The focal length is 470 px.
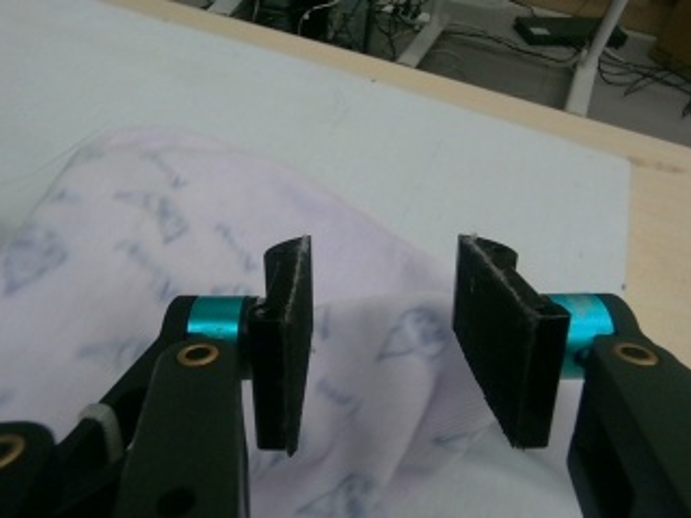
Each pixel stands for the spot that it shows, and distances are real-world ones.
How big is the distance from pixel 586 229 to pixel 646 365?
23.7 centimetres

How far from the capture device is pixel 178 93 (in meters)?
0.336

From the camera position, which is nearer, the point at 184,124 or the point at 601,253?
the point at 601,253

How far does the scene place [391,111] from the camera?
34.3 centimetres

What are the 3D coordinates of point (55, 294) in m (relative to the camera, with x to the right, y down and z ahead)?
(-0.127, 0.016, 0.202)

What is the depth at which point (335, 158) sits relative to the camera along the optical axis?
302mm

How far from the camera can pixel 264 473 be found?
0.548ft

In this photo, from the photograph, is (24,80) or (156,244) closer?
(156,244)

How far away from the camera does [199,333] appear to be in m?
0.077

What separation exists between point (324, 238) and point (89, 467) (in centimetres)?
19.9

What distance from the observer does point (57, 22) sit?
39.3cm

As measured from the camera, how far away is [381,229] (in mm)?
261

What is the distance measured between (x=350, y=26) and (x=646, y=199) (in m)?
1.543

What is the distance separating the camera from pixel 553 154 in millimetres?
326

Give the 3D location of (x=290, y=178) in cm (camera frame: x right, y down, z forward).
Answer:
(-3.2, -4.7, 27.5)

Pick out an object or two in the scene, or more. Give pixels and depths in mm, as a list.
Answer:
- towel (93, 292): 205 mm

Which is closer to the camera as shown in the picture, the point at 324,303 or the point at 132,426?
the point at 132,426

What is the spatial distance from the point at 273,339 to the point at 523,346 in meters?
0.040
